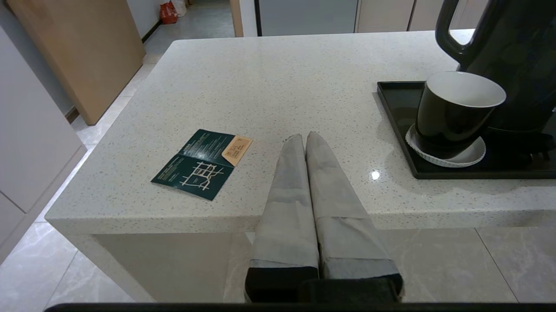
How long do you think the cup at [462, 96] is?
11.8 centimeters
The white saucer at [471, 155] from the cup at [462, 96], distance?
8.5 centimeters
At what distance from the camera does the cup at [462, 96] appear?
36.2 centimeters
